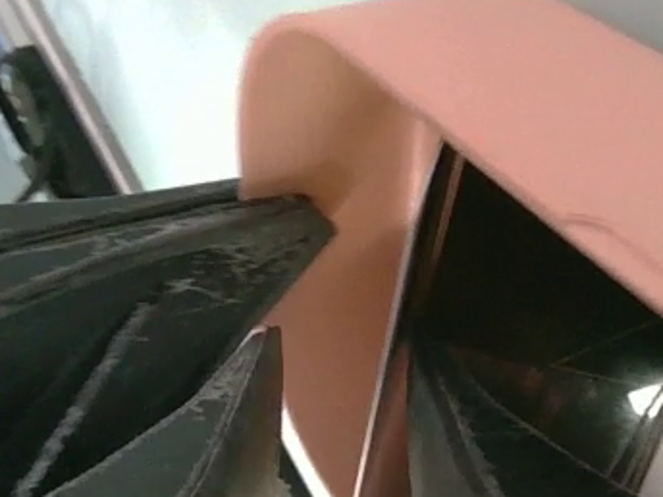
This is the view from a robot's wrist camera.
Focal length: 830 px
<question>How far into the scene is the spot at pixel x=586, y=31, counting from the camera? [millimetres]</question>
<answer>Approximately 119 mm.</answer>
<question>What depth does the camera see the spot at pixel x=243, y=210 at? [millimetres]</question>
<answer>Approximately 158 mm.</answer>
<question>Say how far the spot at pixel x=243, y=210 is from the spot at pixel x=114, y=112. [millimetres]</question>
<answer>Approximately 186 mm.</answer>
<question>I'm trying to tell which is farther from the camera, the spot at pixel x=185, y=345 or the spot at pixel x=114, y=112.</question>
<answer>The spot at pixel x=114, y=112.</answer>
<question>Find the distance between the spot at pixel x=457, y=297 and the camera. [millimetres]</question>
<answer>Approximately 140 mm.</answer>
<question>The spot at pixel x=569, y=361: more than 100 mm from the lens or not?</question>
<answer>Yes.</answer>
